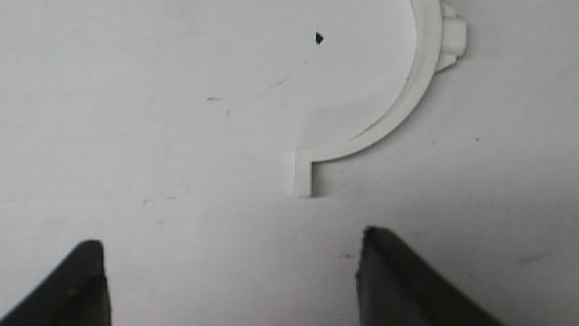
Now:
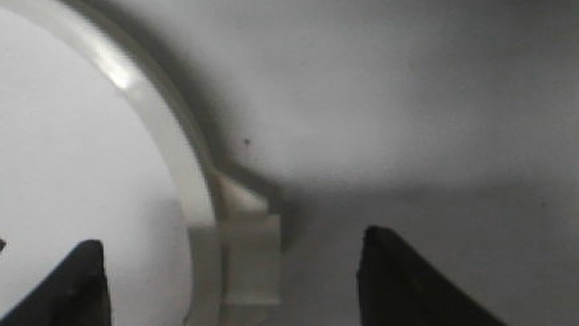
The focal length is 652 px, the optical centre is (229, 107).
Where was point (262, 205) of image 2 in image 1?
[456, 18]
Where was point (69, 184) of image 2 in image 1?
[357, 13]
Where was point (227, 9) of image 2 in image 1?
out of view
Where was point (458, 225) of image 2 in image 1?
[543, 46]
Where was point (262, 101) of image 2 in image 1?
out of view
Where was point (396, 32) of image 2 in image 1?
out of view
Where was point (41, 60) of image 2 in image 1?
out of view
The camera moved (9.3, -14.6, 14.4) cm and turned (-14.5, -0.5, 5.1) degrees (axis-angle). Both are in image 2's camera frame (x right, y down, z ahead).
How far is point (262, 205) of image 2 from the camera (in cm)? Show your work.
In image 1: (456, 18)
Lens distortion: small
With the camera's turn undone = (456, 18) rotated by (14.5, 0.5, -5.1) degrees = (463, -183)
Parallax in y = -183 - 205 = -388 px
Pixels from centre = -183 - 107 = -290 px
Depth = (focal length · move down - pixels from centre · move ahead) / parallax = (652 · (-14.6) - (-290) · 14.4) / (-388) = (-9519.2 - (-4176)) / (-388) = -5343.2 / (-388) = 13.8 cm
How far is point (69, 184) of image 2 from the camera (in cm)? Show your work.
In image 1: (357, 13)
Lens distortion: small
With the camera's turn undone = (357, 13) rotated by (14.5, 0.5, -5.1) degrees = (356, -179)
Parallax in y = -179 - 184 = -363 px
Pixels from centre = -179 - 107 = -286 px
Depth = (focal length · move down - pixels from centre · move ahead) / parallax = (652 · (-14.6) - (-286) · 14.4) / (-363) = (-9519.2 - (-4118.4)) / (-363) = -5400.8 / (-363) = 14.9 cm
